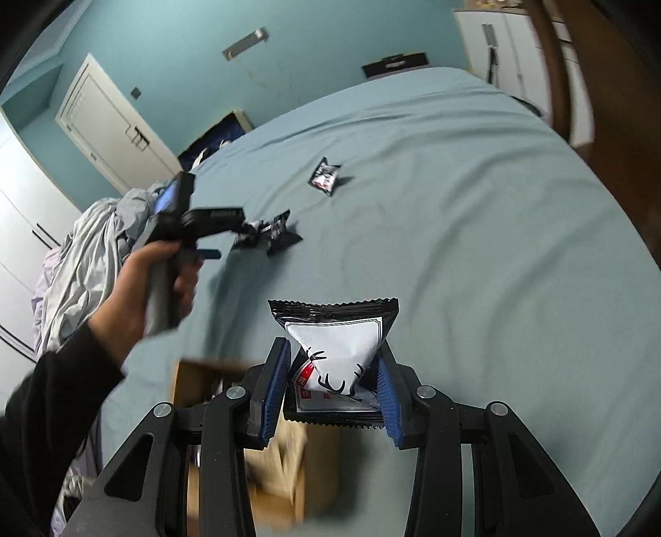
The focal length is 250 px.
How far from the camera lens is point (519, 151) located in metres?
0.278

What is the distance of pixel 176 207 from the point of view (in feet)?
0.832

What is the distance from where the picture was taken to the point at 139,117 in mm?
1355

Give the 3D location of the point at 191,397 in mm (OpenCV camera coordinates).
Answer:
(-162, 136, 243)

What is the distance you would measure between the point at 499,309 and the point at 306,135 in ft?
1.955

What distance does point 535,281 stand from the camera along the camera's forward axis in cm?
19.5

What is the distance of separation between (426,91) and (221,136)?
1592mm

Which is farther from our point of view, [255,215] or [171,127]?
[171,127]

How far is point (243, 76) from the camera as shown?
4.121 ft

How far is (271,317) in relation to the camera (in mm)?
317

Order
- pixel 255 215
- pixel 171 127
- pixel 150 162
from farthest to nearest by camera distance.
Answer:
pixel 150 162 > pixel 171 127 > pixel 255 215

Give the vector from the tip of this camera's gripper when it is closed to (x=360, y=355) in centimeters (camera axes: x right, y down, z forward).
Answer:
(1.1, -0.6, -3.0)

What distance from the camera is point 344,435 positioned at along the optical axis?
0.209m

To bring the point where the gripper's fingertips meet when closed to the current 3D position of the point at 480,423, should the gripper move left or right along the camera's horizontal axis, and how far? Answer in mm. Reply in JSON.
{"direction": "right", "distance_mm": 47}

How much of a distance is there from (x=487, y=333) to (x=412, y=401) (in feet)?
0.563

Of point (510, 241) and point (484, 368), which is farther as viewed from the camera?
point (510, 241)

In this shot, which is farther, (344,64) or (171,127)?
(171,127)

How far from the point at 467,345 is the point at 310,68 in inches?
70.79

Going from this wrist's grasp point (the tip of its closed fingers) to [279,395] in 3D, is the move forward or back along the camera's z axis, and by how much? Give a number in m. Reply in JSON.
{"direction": "back", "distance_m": 0.043}

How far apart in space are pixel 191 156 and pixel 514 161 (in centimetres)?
214.0

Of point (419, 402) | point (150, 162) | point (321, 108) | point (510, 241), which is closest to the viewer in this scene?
point (419, 402)

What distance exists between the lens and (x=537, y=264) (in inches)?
7.88

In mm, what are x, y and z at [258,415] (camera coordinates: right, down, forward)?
(-22, 42, 69)

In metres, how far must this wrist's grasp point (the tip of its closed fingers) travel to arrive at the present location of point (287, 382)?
0.036

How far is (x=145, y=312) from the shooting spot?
21.4 centimetres

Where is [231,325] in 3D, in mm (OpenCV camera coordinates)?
(-140, 64, 339)

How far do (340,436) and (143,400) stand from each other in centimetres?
38.4
